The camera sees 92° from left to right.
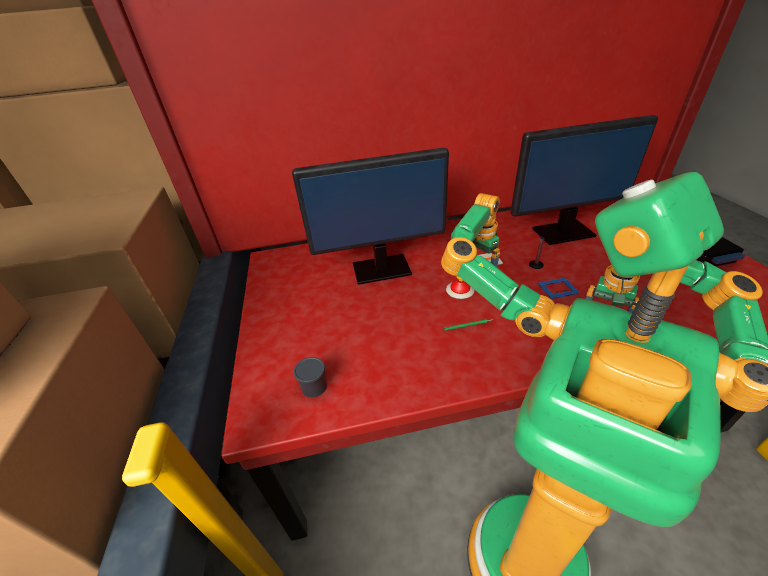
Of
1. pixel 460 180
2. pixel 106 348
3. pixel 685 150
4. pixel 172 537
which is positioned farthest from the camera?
pixel 685 150

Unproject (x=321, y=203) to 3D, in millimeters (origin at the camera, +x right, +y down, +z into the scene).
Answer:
(-232, -314, 1385)

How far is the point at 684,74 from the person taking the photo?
1759 millimetres

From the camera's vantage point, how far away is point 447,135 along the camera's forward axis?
5.607 feet

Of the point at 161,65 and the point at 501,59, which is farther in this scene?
the point at 501,59

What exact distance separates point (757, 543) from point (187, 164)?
2692 millimetres

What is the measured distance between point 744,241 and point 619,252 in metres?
3.416

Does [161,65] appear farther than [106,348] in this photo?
Yes

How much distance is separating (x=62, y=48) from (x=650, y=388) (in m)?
2.290

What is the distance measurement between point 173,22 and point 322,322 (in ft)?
3.808

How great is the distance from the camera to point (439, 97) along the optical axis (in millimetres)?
1602

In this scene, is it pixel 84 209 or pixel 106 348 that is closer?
pixel 106 348

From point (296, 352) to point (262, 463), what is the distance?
0.360 m

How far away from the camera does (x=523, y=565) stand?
3.612 ft

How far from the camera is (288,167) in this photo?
1.654 metres

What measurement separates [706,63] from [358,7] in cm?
161.8

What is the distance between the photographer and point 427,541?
1.493m

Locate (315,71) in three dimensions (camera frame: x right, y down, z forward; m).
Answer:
(-0.267, -0.843, 1.453)

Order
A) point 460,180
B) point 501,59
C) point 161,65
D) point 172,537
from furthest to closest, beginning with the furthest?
point 460,180
point 501,59
point 161,65
point 172,537

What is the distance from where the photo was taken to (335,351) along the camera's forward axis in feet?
4.270

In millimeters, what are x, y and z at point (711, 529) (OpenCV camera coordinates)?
(1281, 945, 1459)

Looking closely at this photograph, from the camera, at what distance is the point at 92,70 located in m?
1.605

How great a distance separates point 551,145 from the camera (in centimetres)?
147.3
